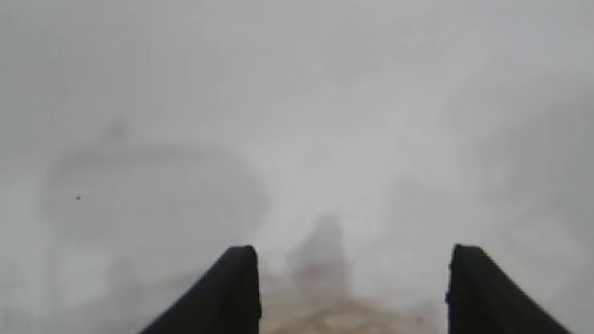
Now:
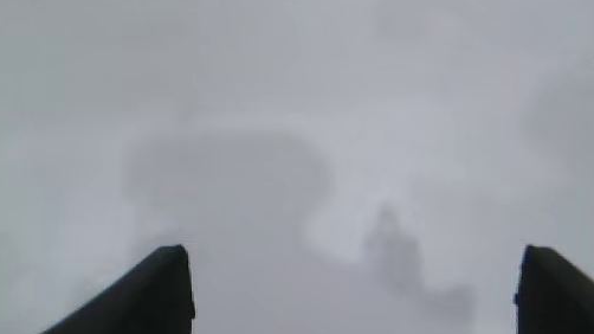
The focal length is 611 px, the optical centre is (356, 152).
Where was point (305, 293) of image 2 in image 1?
out of view
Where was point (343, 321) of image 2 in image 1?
out of view
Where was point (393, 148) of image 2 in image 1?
out of view
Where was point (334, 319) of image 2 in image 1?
out of view
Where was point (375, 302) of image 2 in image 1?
out of view
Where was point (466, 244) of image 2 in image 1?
out of view
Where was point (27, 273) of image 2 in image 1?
out of view
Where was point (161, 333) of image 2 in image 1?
on the gripper
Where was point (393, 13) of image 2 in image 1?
out of view
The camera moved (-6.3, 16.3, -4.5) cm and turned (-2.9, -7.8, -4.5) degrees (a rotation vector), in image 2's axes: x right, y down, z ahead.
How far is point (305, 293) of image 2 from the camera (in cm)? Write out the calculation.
Same point in image 1: out of view, so can't triangulate
Depth ≈ 26.9 cm
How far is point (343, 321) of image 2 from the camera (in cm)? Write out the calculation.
Same point in image 1: out of view, so can't triangulate
Depth ≈ 26.9 cm
